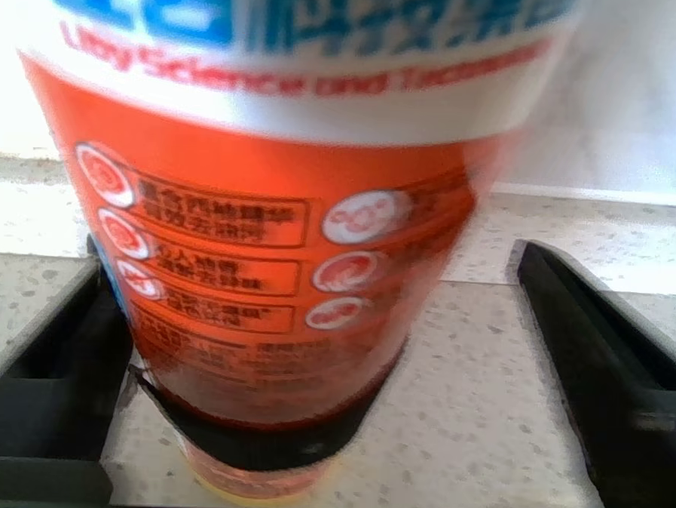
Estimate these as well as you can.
the spot at pixel (656,64) depth estimate (millimeters): 148
the spot at pixel (585,143) compared to the spot at pixel (576,220), nearer: spot at pixel (585,143)
the spot at pixel (553,448) depth estimate (millimeters): 165
the spot at pixel (66,196) depth (millimeters): 170
measured depth of the spot at pixel (36,281) (millimeters): 187
distance camera to the spot at pixel (537,379) (millimeters): 182
